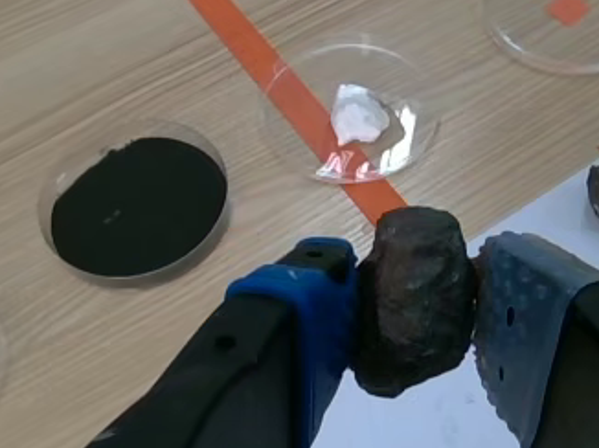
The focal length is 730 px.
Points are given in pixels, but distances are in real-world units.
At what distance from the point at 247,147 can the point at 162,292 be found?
8.7 centimetres

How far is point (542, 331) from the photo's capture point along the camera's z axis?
0.379ft

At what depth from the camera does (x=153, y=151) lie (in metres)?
0.366

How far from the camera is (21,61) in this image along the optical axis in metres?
0.410

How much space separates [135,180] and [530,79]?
0.207 metres

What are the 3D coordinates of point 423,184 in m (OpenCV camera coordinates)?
(0.060, -0.019, 0.345)

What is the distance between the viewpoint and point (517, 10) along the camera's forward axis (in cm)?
40.2

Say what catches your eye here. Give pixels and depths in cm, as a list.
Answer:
- dark brown mineral [414,285]: 13.4 cm

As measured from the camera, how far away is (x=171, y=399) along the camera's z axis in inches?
3.52

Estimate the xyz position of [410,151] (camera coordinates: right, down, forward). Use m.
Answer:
(0.055, -0.035, 0.356)

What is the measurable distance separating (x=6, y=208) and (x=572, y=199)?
27.0 centimetres

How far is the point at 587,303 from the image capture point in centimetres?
10.6

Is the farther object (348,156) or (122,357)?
(348,156)

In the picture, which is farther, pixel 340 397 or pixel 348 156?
pixel 348 156

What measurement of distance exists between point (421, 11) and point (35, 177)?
22.3cm

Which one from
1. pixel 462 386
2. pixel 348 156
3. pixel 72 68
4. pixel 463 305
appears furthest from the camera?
pixel 72 68

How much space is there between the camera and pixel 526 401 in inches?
4.82

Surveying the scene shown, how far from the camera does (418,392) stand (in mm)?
291
